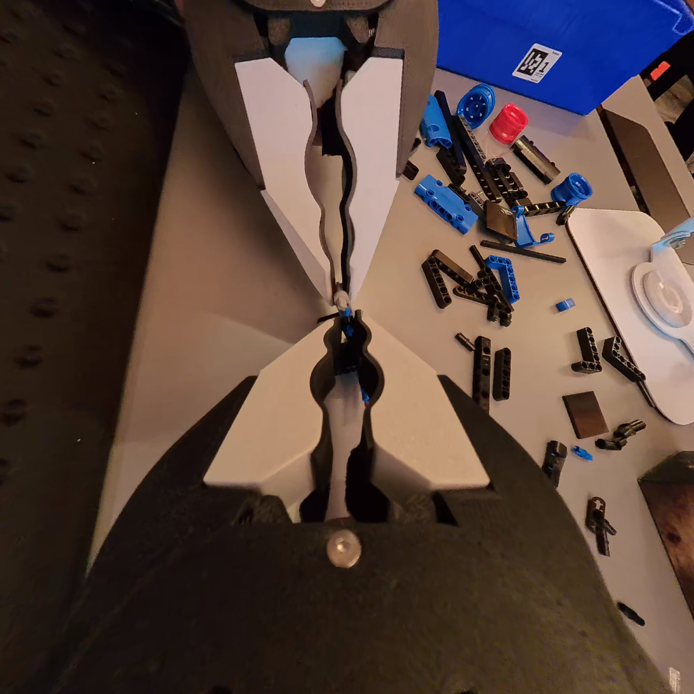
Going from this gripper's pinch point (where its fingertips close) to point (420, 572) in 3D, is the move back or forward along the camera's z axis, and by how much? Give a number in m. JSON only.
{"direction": "back", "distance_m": 0.106}

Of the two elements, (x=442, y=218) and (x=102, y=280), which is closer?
(x=102, y=280)

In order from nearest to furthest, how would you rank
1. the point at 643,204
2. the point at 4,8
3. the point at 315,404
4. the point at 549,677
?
the point at 549,677 < the point at 315,404 < the point at 4,8 < the point at 643,204

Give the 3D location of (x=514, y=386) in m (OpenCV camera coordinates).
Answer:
(0.122, 0.029, 0.213)

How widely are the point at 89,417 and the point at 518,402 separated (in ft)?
0.813

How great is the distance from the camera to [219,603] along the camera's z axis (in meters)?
0.043

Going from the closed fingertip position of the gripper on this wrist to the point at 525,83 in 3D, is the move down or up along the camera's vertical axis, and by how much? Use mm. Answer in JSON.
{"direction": "up", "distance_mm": 293}

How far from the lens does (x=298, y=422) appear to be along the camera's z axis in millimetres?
77

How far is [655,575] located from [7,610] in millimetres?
344

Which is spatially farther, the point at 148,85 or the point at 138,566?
the point at 148,85

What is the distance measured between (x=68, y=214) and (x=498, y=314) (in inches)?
10.45

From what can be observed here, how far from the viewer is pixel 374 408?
82mm

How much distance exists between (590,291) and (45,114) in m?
0.410

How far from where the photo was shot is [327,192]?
215 millimetres

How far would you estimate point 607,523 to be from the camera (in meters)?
0.193

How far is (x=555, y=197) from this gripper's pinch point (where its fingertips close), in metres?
0.297

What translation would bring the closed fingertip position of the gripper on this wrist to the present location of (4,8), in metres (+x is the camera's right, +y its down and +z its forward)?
(-0.186, -0.169, 0.005)

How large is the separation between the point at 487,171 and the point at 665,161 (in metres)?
0.389

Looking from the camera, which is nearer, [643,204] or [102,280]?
[102,280]

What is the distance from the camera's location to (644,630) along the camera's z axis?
18.2cm

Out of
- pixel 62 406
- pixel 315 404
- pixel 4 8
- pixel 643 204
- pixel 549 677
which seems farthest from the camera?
pixel 643 204

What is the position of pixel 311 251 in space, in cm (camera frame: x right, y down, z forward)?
(-1.7, -4.6, 13.9)

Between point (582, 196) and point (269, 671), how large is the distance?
0.398 m

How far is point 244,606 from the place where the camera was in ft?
0.140

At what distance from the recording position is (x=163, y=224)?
17.0cm

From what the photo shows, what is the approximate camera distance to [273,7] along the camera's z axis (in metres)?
0.097

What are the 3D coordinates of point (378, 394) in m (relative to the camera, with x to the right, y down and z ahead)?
(0.010, 0.014, 0.088)
